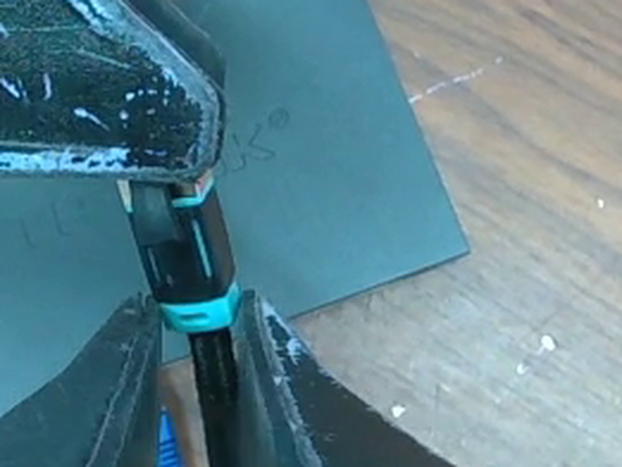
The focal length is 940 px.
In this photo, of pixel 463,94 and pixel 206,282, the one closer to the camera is pixel 206,282.
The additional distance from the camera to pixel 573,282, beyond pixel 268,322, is sixteen centimetres.
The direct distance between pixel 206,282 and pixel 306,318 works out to fifteen centimetres.
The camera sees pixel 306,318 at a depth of twenty-eight centimetres.
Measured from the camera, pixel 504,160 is twenty-nine centimetres away.
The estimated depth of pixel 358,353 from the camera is twenty-eight centimetres.
